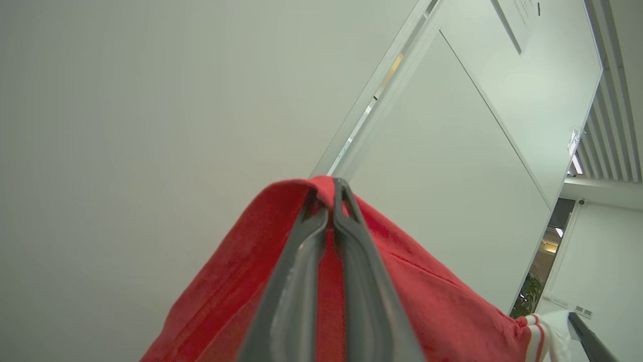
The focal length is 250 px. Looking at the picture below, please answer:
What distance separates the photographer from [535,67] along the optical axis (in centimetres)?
74.3

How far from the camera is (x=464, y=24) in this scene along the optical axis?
0.556m

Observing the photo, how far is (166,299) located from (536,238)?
1.218m

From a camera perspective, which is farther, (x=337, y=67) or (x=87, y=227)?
(x=337, y=67)

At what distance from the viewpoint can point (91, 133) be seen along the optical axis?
29.8 cm

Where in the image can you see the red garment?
(412, 296)

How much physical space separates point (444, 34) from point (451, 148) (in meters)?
0.262

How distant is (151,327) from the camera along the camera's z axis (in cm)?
35.6

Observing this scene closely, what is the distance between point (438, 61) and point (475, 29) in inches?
5.74

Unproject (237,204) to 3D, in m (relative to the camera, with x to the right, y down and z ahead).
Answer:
(-0.135, 0.051, 0.395)

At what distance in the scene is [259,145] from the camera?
401 millimetres

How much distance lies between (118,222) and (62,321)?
5.94 inches

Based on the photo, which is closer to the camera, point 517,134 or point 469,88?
point 469,88

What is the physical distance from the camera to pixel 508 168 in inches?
29.24

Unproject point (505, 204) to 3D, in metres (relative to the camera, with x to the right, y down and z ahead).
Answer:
(0.584, 0.100, 0.765)

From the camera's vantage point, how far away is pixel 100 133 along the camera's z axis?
30.3cm

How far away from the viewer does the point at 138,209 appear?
0.332m
